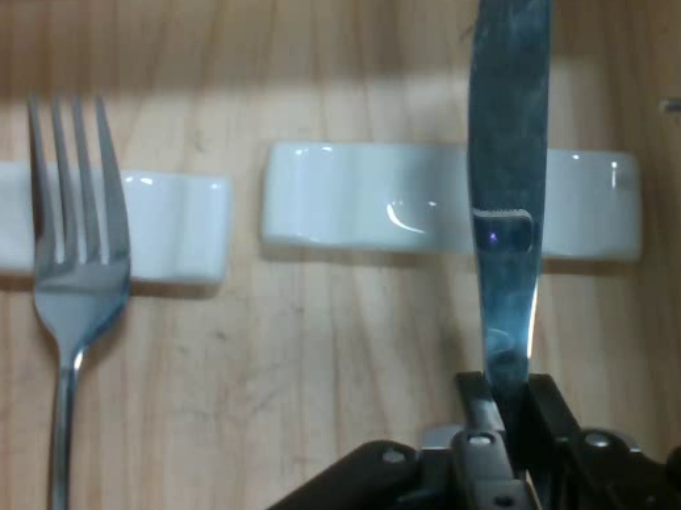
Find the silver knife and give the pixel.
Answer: (510, 157)
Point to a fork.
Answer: (76, 268)
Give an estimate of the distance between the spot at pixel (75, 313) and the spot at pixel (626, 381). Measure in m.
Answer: Close to 0.164 metres.
